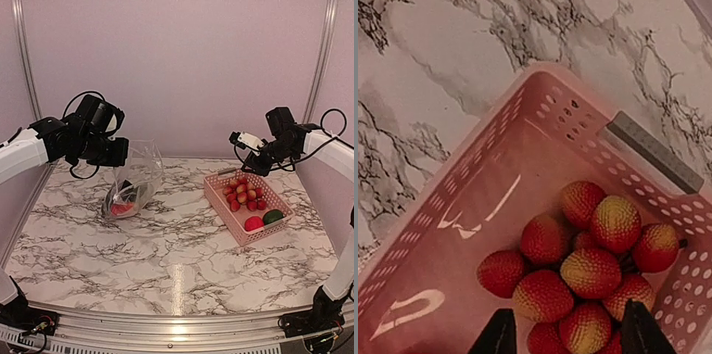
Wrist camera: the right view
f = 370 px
<question>Should you shift left or right to be lined up with the red-yellow fruits at x=591, y=271?</question>
<answer>right</answer>
<question>The gripper tips — how far from the pink basket at x=549, y=110 (m)?</question>
<answer>0.200</answer>
<question>how much further forward from the gripper tips to the red-yellow fruits at x=591, y=271
(in m)</question>
<answer>0.104</answer>
